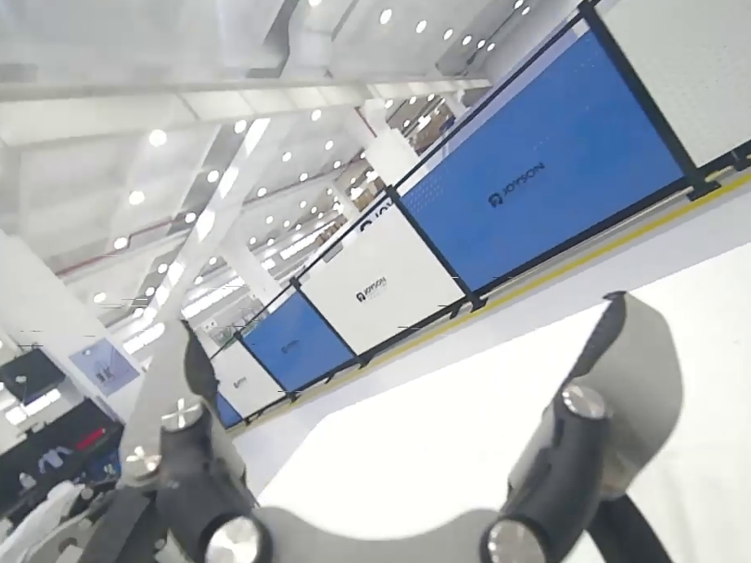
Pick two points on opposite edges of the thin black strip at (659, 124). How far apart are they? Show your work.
True span ≈ 92.2 cm
Edges: (578, 6), (706, 192)
Span in the image = sqrt((706 - 578)^2 + (192 - 6)^2) = 226 px
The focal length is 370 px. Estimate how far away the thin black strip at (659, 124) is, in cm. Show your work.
Distance = focal length * true span / span in the image = 370 * 92.2 / 226 = 150.9 cm
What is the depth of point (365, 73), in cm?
517.1
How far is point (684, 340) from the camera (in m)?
0.346
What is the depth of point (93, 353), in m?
3.605
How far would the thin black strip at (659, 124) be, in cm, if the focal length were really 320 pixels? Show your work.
Distance = focal length * true span / span in the image = 320 * 92.2 / 226 = 130.5 cm
